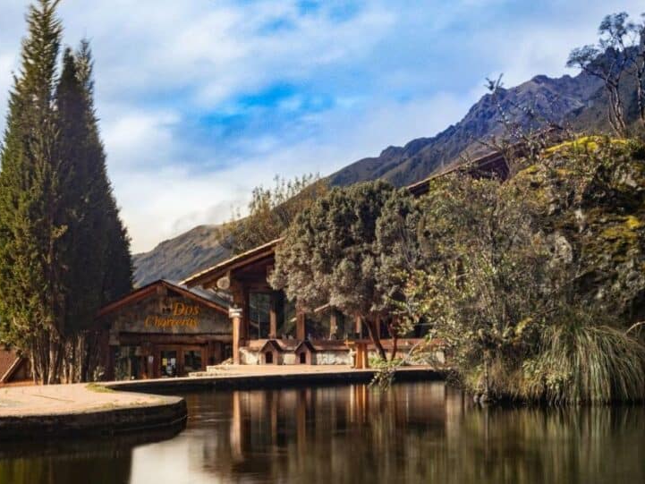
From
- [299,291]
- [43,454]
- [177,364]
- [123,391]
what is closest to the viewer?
[43,454]

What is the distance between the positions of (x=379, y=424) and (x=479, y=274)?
11.3 ft

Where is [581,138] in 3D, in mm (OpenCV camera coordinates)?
(5220, -2088, 16626)

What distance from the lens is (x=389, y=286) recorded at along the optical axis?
23.0 meters

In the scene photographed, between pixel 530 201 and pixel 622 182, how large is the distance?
92.4 inches

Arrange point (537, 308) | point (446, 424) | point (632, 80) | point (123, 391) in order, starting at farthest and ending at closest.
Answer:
point (632, 80) → point (123, 391) → point (537, 308) → point (446, 424)

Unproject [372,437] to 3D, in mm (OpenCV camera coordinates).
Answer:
(628, 2459, 10336)

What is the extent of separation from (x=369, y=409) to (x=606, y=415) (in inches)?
151

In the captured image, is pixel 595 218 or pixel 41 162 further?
pixel 41 162

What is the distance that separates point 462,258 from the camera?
14.9m

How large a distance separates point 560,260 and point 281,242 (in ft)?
46.4

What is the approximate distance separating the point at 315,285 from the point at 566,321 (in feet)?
41.0

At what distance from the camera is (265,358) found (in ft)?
93.8

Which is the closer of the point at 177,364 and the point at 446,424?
the point at 446,424

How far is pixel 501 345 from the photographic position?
1358 centimetres

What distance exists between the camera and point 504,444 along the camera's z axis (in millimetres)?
9557

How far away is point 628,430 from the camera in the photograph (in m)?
10.3

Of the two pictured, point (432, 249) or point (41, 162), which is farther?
point (41, 162)

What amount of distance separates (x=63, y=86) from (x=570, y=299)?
2287cm

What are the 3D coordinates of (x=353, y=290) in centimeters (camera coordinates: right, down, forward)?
(90, 139, 2372)

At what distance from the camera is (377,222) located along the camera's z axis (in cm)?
2365

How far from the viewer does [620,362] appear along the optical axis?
1296cm

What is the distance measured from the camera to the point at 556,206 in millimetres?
15436
